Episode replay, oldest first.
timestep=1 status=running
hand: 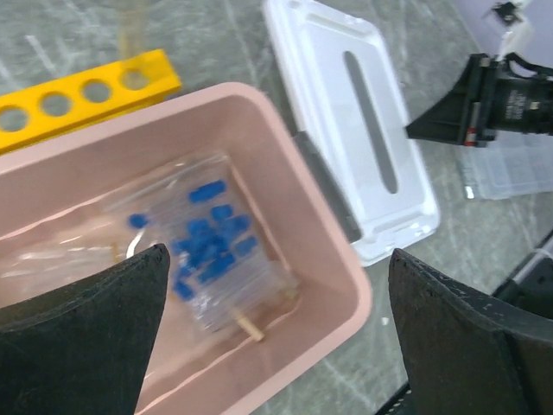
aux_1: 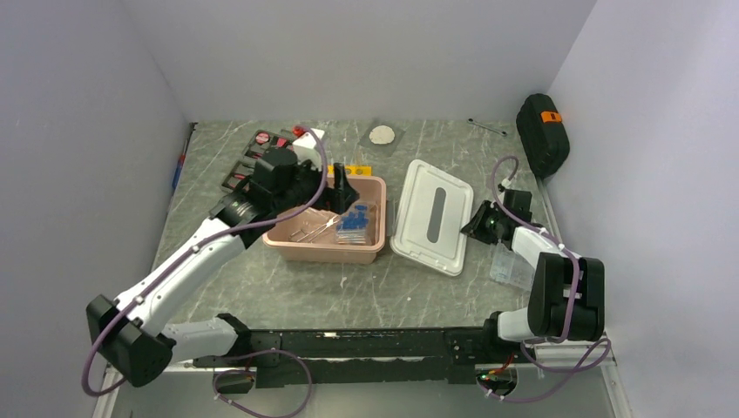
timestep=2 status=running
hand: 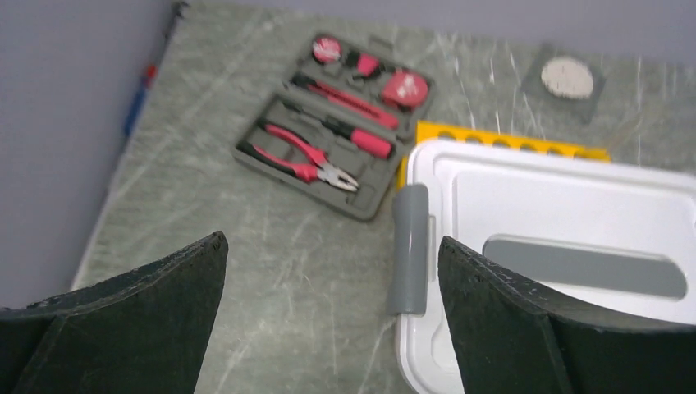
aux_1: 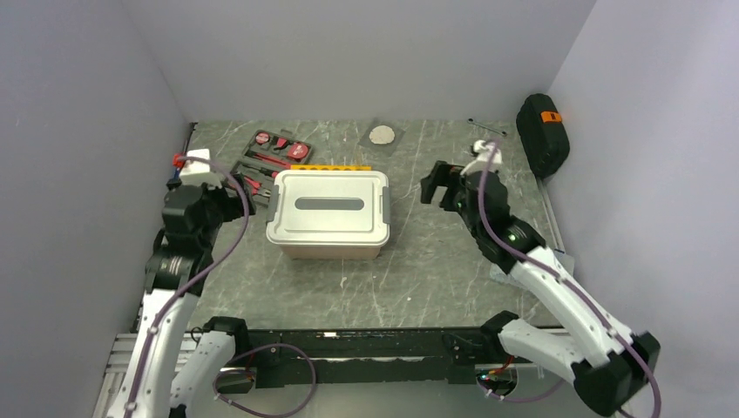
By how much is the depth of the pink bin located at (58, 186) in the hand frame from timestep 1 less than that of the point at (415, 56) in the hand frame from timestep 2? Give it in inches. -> 11.4 inches
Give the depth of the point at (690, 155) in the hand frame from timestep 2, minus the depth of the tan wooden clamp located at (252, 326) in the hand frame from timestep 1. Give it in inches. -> 8.0 inches
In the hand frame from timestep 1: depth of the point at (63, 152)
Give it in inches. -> around 9.5 inches
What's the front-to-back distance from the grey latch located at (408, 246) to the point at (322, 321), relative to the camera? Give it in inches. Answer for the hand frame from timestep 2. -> around 4.5 inches
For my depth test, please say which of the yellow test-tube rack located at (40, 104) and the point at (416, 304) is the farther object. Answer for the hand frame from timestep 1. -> the yellow test-tube rack located at (40, 104)
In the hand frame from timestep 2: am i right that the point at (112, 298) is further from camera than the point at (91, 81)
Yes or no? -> no
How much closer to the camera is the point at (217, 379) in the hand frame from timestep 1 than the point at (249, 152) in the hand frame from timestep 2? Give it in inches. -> 5.8 inches
